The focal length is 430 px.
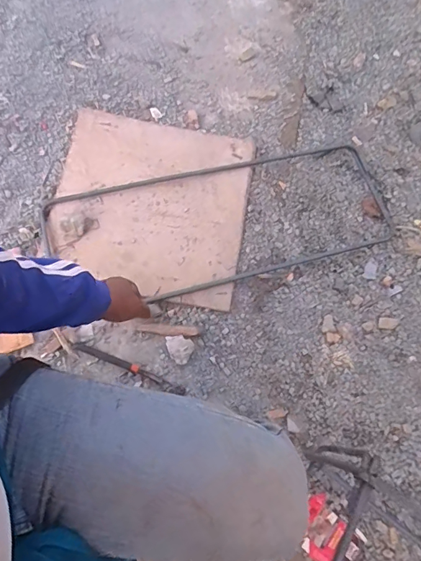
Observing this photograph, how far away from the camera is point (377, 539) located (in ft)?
2.38

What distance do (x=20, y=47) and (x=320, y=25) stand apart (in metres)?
0.77

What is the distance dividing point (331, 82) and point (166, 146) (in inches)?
18.21

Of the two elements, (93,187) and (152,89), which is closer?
(93,187)

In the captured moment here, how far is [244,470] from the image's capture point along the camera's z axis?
1.347 ft

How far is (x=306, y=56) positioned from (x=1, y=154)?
2.564 ft

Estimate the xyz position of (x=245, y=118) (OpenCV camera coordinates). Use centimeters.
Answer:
(8.4, -38.8, 102.7)

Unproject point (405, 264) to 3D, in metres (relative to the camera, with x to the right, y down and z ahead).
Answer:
(0.408, -0.034, 0.902)

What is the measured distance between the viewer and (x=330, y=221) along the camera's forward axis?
936mm

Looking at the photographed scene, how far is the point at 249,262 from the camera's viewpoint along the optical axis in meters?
0.88

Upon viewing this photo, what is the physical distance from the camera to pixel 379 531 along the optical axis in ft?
2.40

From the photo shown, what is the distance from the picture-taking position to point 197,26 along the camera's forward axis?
1125 millimetres

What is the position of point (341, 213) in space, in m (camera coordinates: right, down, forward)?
(0.287, -0.147, 0.944)

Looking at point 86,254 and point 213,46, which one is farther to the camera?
point 213,46

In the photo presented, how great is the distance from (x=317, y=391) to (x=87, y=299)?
0.49m

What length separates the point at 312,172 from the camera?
38.47 inches

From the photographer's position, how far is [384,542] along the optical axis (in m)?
0.73

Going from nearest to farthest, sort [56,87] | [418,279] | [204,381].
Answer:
[204,381]
[418,279]
[56,87]

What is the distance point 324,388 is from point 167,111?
70.8cm

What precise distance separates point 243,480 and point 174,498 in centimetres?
6.6

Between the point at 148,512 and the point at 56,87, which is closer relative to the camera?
the point at 148,512

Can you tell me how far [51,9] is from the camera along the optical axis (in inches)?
43.42

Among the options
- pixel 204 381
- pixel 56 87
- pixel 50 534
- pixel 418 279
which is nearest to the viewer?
pixel 50 534
